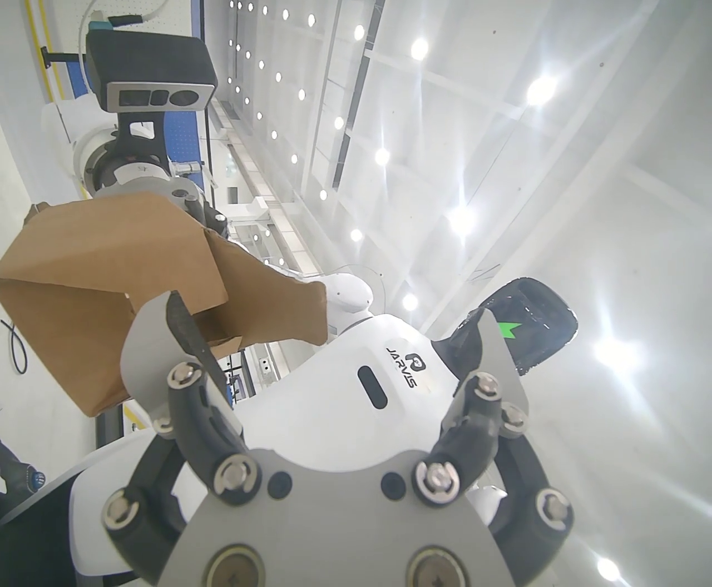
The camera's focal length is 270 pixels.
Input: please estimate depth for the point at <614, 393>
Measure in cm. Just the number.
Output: 275
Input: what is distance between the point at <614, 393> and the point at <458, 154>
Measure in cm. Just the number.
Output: 366
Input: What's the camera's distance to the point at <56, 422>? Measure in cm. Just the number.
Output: 128
